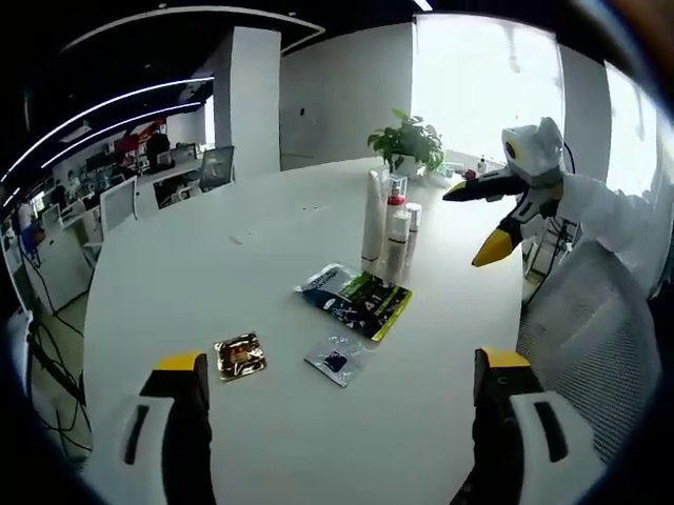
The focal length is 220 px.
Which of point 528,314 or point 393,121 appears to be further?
point 393,121

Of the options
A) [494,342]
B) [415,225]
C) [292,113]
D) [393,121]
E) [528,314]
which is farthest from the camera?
[292,113]

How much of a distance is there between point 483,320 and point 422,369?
145 mm

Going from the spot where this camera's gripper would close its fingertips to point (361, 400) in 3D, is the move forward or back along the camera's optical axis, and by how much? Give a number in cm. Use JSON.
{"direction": "forward", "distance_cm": 7.7}

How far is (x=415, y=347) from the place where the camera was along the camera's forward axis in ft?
0.852

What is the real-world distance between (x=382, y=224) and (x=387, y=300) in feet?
0.390

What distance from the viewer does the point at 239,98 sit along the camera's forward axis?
2.034 meters

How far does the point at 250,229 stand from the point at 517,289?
639 millimetres

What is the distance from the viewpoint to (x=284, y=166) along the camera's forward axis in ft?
11.639

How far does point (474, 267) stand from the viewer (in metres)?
0.411

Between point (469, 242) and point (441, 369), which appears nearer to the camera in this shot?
point (441, 369)

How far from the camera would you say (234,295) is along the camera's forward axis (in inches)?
13.21

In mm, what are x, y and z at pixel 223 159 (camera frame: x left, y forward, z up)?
(1138, 1794, 899)

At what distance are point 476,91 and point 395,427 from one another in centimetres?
269.9

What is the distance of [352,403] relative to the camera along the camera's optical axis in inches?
7.81

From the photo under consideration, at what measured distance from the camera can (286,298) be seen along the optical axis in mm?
338

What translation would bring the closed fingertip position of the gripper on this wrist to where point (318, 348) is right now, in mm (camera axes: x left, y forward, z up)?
(27, 136, -70)

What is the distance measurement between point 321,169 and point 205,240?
841mm

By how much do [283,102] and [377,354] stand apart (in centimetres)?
394.7

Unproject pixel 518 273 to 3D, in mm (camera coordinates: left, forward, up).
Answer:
(-407, 392, -47)

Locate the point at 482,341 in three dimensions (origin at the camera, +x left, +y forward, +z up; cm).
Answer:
(-20.4, 25.6, -12.9)

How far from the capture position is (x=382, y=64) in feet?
6.451

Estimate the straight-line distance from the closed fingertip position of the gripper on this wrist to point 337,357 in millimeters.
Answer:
147

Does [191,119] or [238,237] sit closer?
[238,237]

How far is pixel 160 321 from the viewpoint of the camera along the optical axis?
26.3 cm

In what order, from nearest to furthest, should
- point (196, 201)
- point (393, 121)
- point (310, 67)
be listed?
point (196, 201)
point (393, 121)
point (310, 67)

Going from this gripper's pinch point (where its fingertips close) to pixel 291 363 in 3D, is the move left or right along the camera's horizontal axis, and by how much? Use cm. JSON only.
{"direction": "left", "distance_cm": 5.8}
